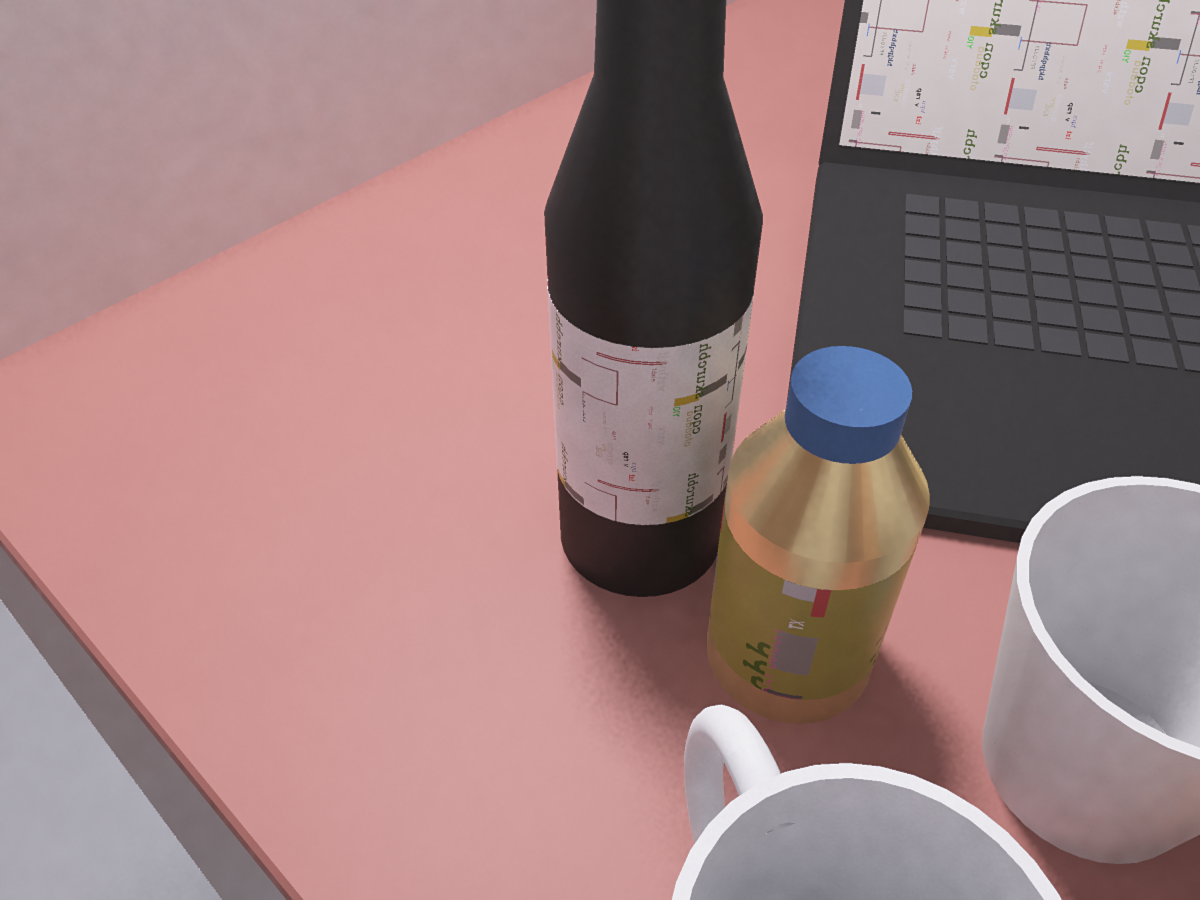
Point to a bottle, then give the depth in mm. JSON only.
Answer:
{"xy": [816, 539], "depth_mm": 262}

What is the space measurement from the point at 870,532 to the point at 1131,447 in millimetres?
188

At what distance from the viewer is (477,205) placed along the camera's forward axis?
1.738 ft

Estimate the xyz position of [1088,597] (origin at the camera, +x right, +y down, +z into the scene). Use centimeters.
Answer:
(14.8, 4.5, 30.8)

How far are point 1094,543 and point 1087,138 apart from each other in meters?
0.297

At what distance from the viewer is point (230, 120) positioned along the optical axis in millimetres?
470

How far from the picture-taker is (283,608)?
35.5 cm

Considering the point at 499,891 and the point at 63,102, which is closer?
the point at 499,891

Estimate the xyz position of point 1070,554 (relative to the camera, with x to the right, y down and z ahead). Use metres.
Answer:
(0.136, 0.030, 0.294)

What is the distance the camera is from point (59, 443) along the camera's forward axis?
16.20 inches

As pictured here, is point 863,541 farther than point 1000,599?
No

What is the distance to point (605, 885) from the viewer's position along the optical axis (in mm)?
289

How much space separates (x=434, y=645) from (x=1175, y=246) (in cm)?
39.0

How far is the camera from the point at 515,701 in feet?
1.082

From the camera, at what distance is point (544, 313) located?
0.468 metres

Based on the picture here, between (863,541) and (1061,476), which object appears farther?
(1061,476)

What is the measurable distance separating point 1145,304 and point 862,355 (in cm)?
25.8

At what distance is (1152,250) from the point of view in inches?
18.86
